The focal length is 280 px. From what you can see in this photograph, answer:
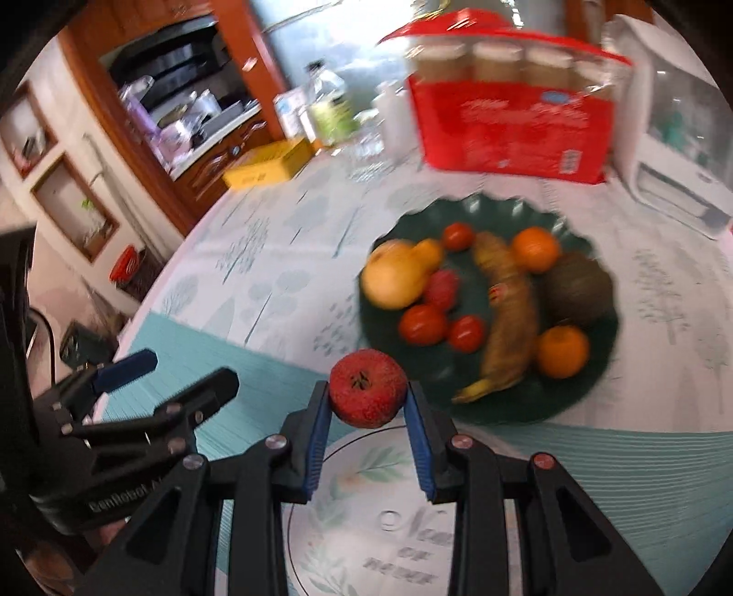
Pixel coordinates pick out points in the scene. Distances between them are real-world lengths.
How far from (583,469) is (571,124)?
0.37m

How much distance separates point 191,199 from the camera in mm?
1067

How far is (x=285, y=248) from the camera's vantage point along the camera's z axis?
0.35 metres

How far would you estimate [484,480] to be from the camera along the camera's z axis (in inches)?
2.38

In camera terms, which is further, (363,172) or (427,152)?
(363,172)

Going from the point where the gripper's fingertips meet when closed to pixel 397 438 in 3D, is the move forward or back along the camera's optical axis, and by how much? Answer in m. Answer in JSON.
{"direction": "forward", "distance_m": 0.066}

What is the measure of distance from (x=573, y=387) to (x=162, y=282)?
23.86 inches

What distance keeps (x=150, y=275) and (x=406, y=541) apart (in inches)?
57.05

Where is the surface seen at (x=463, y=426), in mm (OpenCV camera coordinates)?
(71, 81, 187)

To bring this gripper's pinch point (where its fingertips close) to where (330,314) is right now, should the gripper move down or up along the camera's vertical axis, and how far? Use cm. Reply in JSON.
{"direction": "up", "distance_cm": 3.7}

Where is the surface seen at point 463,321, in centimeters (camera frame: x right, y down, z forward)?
(7.2, 0.5, 20.2)

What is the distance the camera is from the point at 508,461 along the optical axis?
0.238 ft

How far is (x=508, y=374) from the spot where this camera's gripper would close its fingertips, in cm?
10.3

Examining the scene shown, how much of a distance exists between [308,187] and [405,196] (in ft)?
0.59

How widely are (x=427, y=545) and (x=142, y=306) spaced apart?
0.56 meters

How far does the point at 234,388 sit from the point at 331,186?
1.208 feet

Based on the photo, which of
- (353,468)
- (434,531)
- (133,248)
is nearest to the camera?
(434,531)

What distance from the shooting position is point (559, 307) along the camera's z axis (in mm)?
171

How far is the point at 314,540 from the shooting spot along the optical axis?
162 millimetres

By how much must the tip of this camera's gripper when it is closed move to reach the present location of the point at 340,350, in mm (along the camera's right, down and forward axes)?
(-26, -5, 119)

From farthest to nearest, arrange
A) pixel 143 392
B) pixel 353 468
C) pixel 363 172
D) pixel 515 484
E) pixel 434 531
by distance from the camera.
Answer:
1. pixel 363 172
2. pixel 143 392
3. pixel 353 468
4. pixel 434 531
5. pixel 515 484

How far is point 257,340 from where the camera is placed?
28.0 cm

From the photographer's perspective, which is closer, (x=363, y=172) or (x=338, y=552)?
(x=338, y=552)

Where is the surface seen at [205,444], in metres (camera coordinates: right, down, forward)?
(-0.164, 0.130, 0.228)

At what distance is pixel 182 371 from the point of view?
288mm

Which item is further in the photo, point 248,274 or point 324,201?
point 324,201

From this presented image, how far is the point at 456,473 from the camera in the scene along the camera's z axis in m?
0.07
